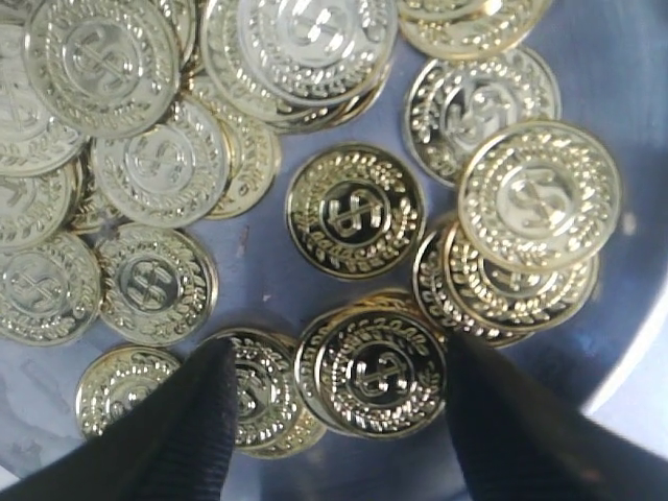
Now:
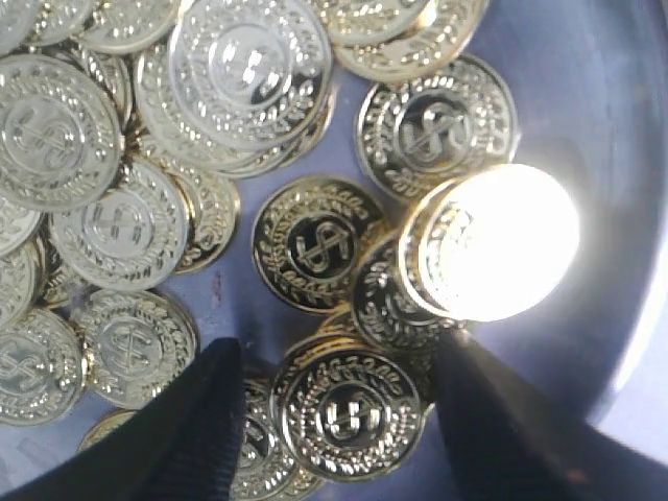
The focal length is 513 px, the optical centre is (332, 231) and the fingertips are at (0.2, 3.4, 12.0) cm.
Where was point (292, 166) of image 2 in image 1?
[337, 130]
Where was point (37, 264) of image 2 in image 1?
[73, 188]
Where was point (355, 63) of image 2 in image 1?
[417, 37]
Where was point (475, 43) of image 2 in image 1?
[533, 37]
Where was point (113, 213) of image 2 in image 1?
[156, 148]
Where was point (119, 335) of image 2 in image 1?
[141, 270]
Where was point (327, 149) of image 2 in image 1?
[373, 118]
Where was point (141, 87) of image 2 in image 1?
[207, 27]
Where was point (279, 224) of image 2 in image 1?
[315, 185]
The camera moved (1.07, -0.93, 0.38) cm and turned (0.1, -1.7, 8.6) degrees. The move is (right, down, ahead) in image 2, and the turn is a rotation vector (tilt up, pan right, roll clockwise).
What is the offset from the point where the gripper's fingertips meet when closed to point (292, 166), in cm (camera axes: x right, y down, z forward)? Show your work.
Match in image 1: (337, 130)
Lens distortion: small
With the camera's turn undone = (337, 130) rotated by (-0.1, 1.7, -8.6) degrees = (337, 130)
Shift in x = 337 − 292 = 45 px
Pixels from centre = 337 − 332 = 5 px
Depth = (focal length × move right − pixels from centre × move ahead) ÷ shift = (513 × 1.07 − 5 × 0.38) ÷ 45 = (548.91 − 1.9) ÷ 45 = 547.01 ÷ 45 = 12.2 cm
Right of the camera = (x − centre x) × depth ÷ focal length = (292 − 332) × 12.2 ÷ 513 = -1.0 cm
Down from the camera = (y − centre y) × depth ÷ focal length = (166 − 231) × 12.2 ÷ 513 = -1.5 cm
Offset = (right, down, depth) − fingertips = (-1.0, -1.5, 12.2) − (0.2, 3.4, 12.0) = (-1.2, -4.9, 0.2) cm
Is that point where the fingertips would close? no
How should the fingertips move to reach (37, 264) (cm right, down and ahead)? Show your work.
Match in image 1: (73, 188)
Lens distortion: small
With the camera's turn undone = (73, 188) rotated by (-0.1, 1.7, -8.6) degrees = (88, 227)
Shift in x = 88 − 37 = 51 px
Pixels from centre = 88 − 332 = -244 px
Depth = (focal length × move right − pixels from centre × move ahead) ÷ shift = (513 × 1.07 − (-244) × 0.38) ÷ 51 = (548.91 − (-92.72)) ÷ 51 = 641.63 ÷ 51 = 12.6 cm
Right of the camera = (x − centre x) × depth ÷ focal length = (37 − 332) × 12.6 ÷ 513 = -7.2 cm
Down from the camera = (y − centre y) × depth ÷ focal length = (264 − 231) × 12.6 ÷ 513 = 0.8 cm
Offset = (right, down, depth) − fingertips = (-7.2, 0.8, 12.6) − (0.2, 3.4, 12.0) = (-7.4, -2.6, 0.6) cm
Is that point where the fingertips would close? no
